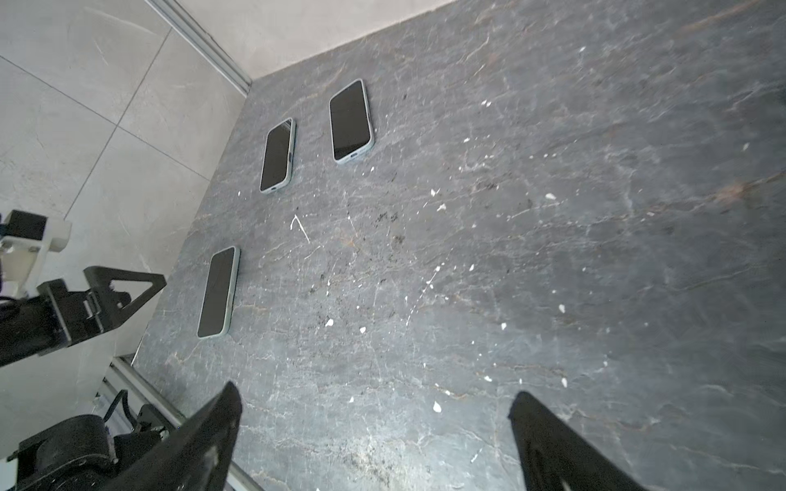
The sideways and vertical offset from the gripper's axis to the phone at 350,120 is 3.7 centimeters left and 5.7 centimeters up.
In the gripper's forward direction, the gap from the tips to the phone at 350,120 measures 44.2 centimeters.
